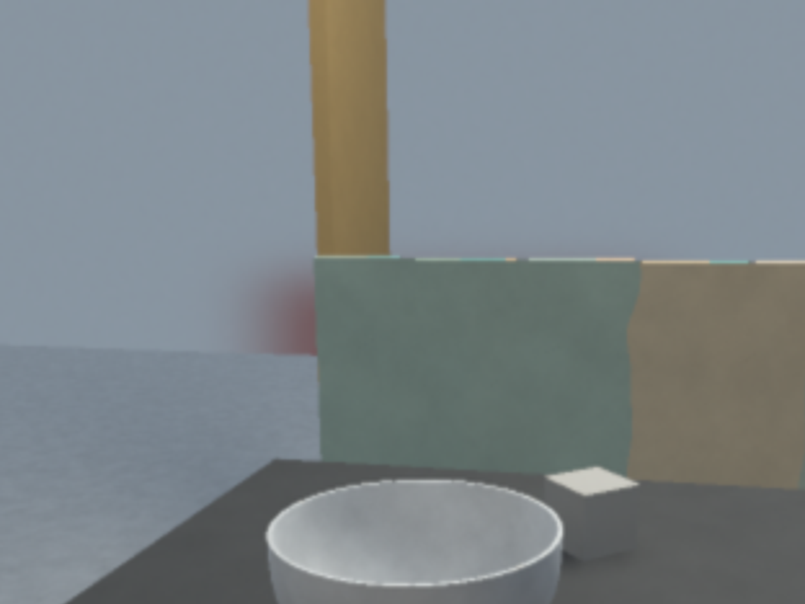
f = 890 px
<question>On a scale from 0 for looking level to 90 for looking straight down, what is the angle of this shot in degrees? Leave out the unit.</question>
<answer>6</answer>
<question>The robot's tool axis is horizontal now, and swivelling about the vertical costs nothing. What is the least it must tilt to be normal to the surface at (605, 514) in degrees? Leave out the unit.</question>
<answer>0</answer>
